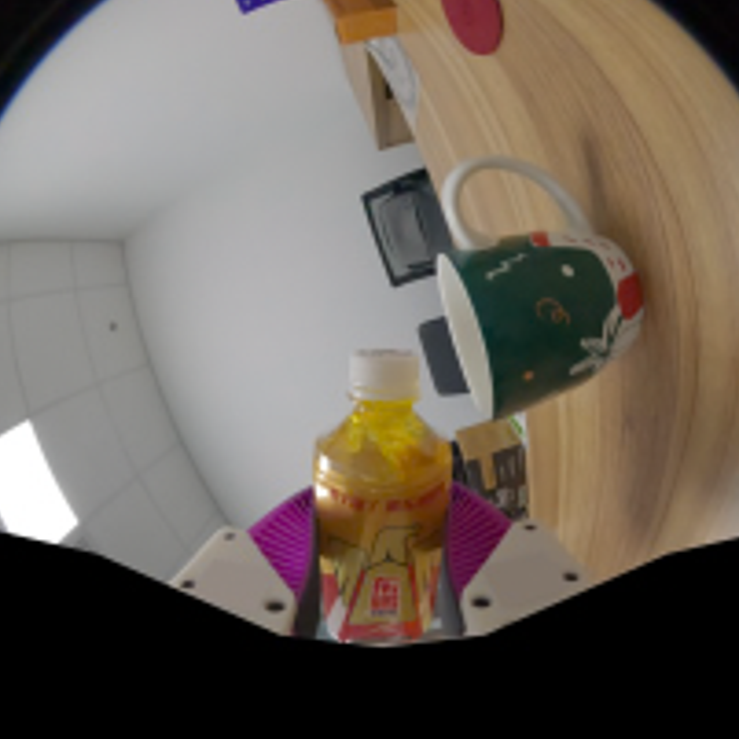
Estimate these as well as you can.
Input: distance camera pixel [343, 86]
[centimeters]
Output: The estimated depth of pixel [343, 86] from the camera is 107.3 cm.
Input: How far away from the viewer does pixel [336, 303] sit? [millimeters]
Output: The camera sees pixel [336, 303] at a depth of 1584 mm.
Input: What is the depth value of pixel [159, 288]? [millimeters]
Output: From the lens, pixel [159, 288] is about 1650 mm away.
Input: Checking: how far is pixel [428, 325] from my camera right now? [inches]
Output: Along the camera's viewing axis, pixel [428, 325] is 55.4 in out.
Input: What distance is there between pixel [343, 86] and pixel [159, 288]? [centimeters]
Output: The segment joining pixel [343, 86] and pixel [159, 288] has a length of 156.9 cm.
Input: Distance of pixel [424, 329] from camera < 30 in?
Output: No.
